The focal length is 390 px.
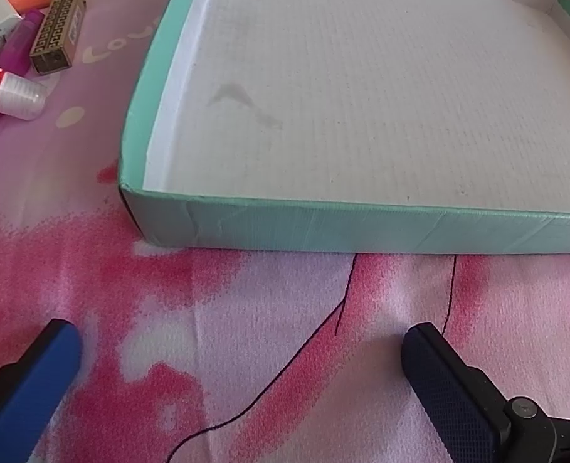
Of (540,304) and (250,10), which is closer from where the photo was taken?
(540,304)

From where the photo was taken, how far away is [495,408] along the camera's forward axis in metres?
0.07

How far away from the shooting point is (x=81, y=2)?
7.25 inches

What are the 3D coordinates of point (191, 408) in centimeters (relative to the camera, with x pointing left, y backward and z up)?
(2.4, -9.5, -4.8)

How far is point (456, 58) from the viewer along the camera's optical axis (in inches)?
7.02

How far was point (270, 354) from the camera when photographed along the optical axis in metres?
0.10

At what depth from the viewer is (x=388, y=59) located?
0.17 m

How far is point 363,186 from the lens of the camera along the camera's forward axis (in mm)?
133

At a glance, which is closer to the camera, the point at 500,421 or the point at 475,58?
the point at 500,421

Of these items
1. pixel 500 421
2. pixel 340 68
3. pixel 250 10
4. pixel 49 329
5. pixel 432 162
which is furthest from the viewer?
pixel 250 10

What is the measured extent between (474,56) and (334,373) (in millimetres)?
182

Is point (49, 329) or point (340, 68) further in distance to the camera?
point (340, 68)

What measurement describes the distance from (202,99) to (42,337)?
0.11 metres

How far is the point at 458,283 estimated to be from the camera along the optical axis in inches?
4.76

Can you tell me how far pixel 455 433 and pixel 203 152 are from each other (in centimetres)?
12.0

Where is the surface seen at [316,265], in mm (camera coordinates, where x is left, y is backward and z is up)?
(-10, -120, -10)

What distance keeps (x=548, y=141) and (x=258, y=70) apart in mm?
145

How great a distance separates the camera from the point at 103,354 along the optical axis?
9.9 centimetres

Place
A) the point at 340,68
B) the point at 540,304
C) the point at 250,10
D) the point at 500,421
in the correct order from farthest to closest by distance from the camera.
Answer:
the point at 250,10, the point at 340,68, the point at 540,304, the point at 500,421

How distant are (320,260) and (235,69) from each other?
95mm

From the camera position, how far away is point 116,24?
0.594ft

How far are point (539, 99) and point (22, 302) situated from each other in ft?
0.83

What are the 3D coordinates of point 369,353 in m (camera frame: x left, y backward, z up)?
(-0.025, -0.108, -0.036)
